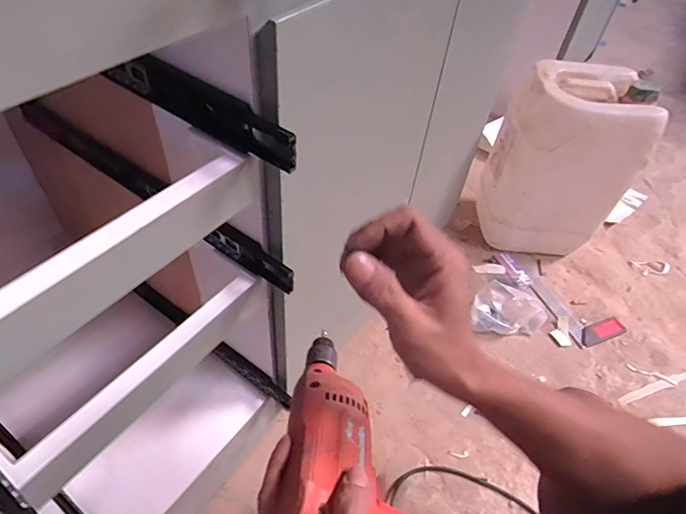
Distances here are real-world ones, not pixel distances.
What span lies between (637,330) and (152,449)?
1061 millimetres

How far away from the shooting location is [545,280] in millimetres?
1145

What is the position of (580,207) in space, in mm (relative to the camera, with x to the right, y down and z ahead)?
(553, -116, 1067)

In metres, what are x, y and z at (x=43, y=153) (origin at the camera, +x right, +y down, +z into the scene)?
(-0.455, -0.157, 0.695)

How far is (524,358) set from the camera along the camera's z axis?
3.232 ft

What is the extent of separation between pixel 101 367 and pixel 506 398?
665 millimetres

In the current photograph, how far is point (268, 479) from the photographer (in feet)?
1.17

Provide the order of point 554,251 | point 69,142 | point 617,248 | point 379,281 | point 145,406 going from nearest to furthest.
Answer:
point 379,281, point 69,142, point 145,406, point 554,251, point 617,248

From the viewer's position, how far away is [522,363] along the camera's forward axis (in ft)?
3.22

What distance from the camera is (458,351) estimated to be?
316 millimetres

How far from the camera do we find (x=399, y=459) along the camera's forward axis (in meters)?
0.81

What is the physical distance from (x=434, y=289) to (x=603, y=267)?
112.1cm

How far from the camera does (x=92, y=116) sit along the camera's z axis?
1.849ft

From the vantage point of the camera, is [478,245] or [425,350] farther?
[478,245]

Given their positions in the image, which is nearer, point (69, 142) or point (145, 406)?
point (69, 142)

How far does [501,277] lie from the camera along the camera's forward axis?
3.509 ft

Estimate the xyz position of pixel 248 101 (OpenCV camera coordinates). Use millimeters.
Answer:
(-74, -122, 360)

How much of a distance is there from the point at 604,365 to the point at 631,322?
16.8 centimetres

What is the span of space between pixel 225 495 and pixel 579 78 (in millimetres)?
1058

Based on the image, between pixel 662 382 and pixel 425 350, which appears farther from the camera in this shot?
pixel 662 382

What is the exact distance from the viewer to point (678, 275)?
1.23 meters

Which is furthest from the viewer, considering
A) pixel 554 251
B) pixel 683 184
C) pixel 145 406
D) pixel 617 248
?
pixel 683 184

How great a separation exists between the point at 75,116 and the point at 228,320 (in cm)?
34.9
